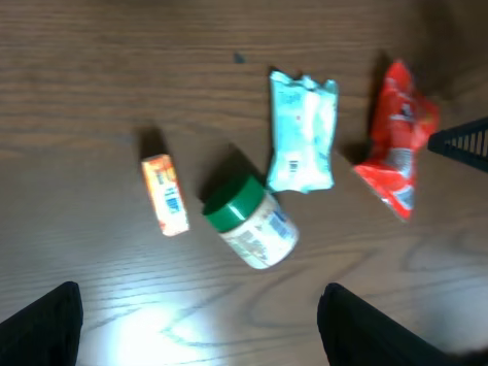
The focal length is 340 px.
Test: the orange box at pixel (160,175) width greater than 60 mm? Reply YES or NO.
NO

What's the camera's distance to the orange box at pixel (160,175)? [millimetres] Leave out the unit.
307

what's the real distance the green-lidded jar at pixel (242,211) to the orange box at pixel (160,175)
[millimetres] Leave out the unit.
84

